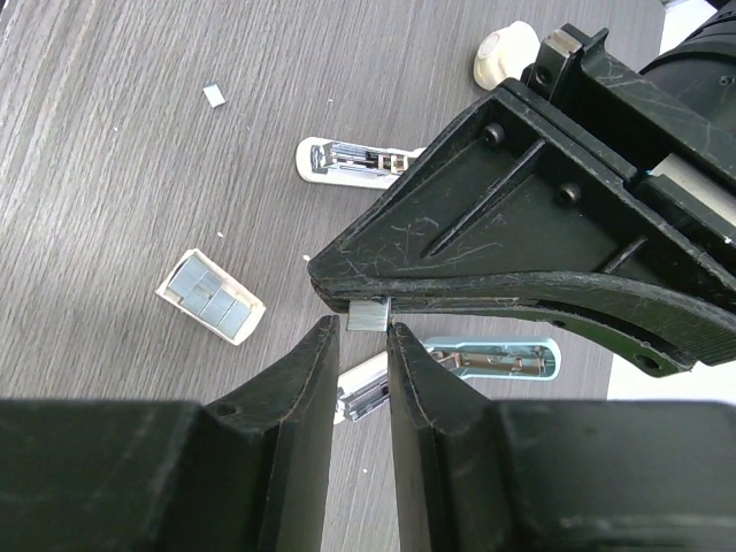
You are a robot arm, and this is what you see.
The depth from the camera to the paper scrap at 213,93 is 267 mm.
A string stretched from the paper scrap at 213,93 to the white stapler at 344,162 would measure 92 mm.
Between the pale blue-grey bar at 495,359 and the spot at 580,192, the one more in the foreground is the spot at 580,192.
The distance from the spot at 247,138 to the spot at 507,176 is 200 mm.
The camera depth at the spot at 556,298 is 131 mm.
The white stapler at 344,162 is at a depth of 309 mm.
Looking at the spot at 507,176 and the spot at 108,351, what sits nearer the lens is the spot at 507,176.
